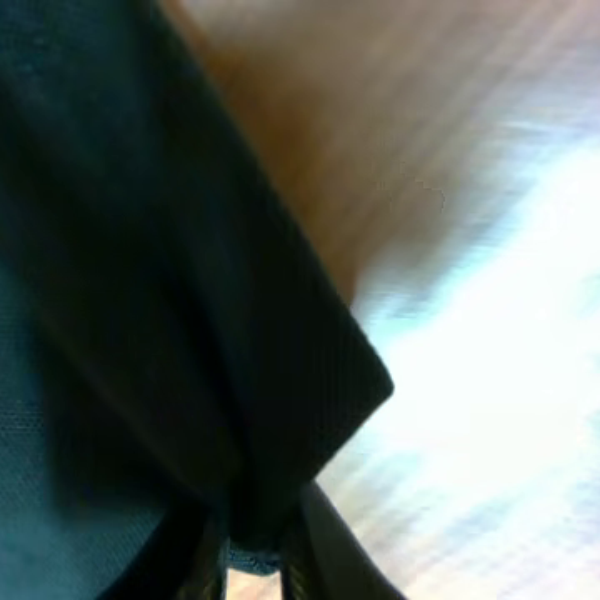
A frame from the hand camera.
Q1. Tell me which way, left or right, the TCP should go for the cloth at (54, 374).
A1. Left, judging by the image.

